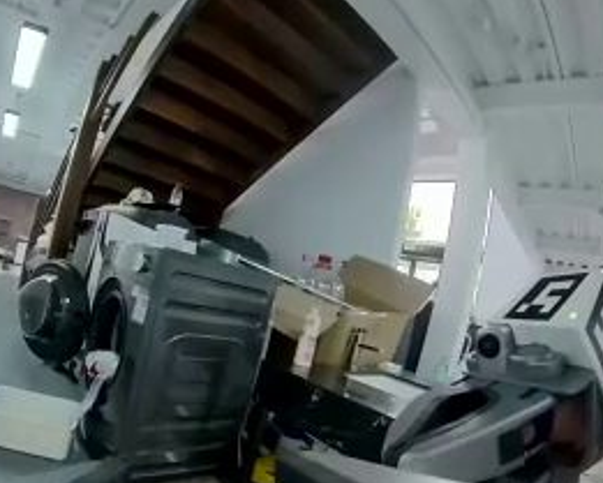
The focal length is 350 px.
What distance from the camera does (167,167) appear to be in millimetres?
2697

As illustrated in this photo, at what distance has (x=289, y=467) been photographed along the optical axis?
0.089m

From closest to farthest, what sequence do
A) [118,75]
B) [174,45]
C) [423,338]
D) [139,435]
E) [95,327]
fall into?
1. [139,435]
2. [95,327]
3. [174,45]
4. [118,75]
5. [423,338]

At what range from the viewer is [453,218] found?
2.889m

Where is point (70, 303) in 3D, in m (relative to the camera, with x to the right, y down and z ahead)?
(-0.982, 0.262, 1.259)

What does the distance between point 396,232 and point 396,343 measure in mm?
726

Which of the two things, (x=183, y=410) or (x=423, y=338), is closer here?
(x=183, y=410)

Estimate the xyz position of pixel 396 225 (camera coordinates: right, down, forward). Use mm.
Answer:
(590, -103, 2240)

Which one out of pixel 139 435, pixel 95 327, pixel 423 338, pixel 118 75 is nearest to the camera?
pixel 139 435

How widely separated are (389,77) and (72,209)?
259.1 centimetres

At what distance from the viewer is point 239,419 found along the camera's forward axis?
1.266 meters

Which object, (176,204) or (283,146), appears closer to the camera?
(176,204)

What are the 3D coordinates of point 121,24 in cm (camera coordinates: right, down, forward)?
(-119.4, -162.6, 210.2)

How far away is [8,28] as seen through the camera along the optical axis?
2.253 m

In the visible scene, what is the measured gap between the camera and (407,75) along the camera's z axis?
7.887ft

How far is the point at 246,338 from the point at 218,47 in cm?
175.0

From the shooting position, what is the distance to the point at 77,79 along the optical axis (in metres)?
3.126

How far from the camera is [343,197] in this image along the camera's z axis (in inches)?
98.59

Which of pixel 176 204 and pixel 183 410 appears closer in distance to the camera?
pixel 183 410

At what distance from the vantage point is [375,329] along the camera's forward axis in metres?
1.614

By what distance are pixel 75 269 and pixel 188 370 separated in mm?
755

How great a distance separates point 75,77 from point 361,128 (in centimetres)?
301.4

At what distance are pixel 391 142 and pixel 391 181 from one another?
27.9 centimetres
